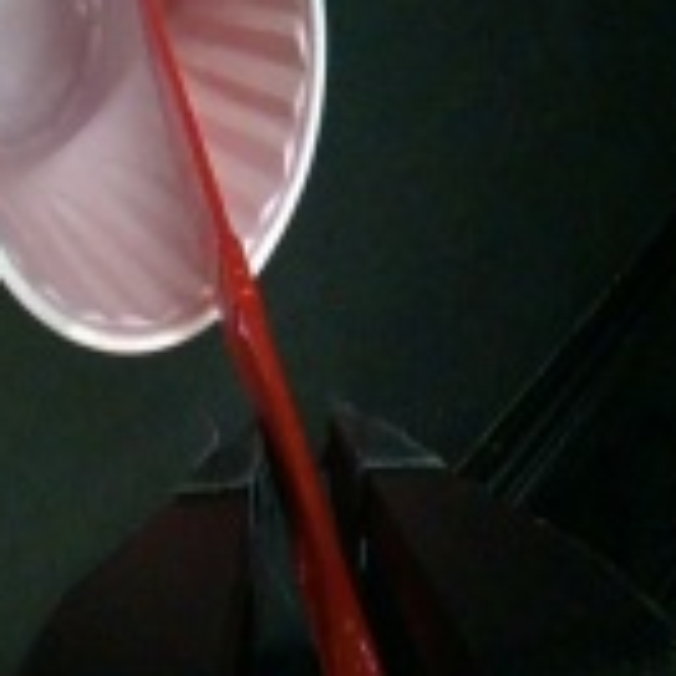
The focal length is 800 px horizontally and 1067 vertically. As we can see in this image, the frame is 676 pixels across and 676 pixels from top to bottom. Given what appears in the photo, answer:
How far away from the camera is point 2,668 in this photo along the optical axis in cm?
30.8

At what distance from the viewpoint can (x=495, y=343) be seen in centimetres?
42.2

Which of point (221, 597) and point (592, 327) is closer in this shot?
point (221, 597)

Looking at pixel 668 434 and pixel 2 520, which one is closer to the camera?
pixel 2 520

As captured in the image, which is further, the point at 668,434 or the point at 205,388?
the point at 668,434

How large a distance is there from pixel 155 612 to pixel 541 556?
1.71 inches

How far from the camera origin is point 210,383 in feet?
1.10

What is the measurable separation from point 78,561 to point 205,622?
25.7 centimetres

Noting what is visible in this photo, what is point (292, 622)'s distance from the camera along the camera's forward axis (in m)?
0.39

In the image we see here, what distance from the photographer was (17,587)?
0.31 meters

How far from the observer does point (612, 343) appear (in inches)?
18.38

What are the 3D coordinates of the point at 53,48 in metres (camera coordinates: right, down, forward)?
(-0.092, -0.070, 0.250)

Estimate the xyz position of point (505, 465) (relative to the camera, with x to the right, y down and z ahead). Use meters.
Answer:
(0.089, 0.051, 0.436)

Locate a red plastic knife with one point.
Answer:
(277, 388)

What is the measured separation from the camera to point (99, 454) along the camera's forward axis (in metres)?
0.32

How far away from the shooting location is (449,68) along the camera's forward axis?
376mm

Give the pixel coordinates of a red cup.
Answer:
(129, 68)

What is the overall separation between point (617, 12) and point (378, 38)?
0.492 feet
